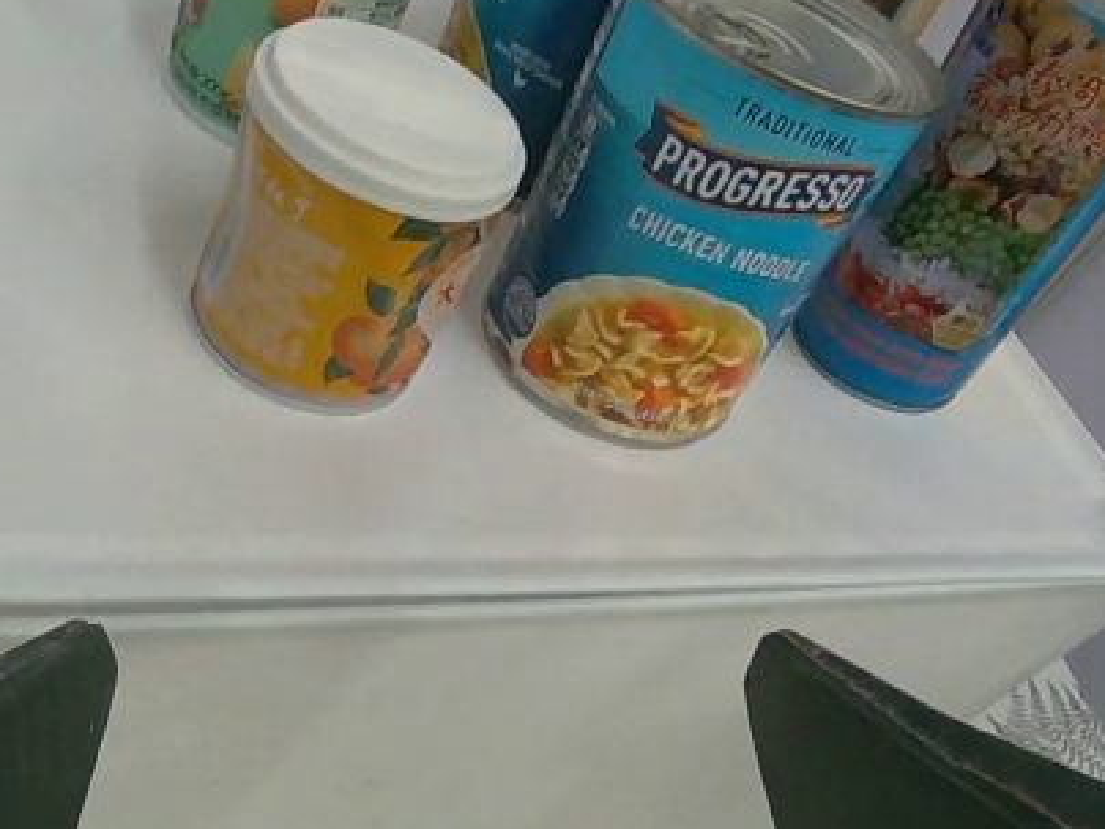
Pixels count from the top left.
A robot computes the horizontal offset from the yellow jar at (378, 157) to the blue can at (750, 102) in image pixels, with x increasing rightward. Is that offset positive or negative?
positive
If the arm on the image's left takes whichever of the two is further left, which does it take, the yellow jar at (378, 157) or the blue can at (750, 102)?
the yellow jar
